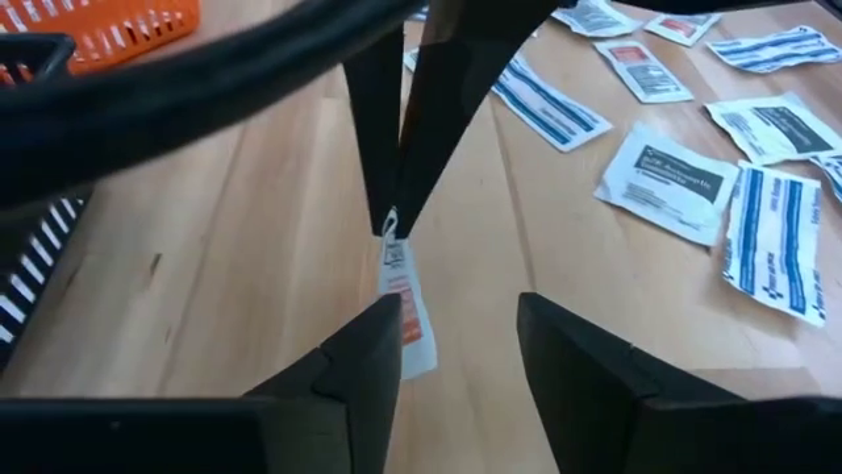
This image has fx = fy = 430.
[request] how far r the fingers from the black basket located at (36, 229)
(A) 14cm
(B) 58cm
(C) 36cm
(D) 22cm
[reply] A
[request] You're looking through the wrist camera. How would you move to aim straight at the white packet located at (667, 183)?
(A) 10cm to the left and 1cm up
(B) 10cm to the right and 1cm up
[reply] B
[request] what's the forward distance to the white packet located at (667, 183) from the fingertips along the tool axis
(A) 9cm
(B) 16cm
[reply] A
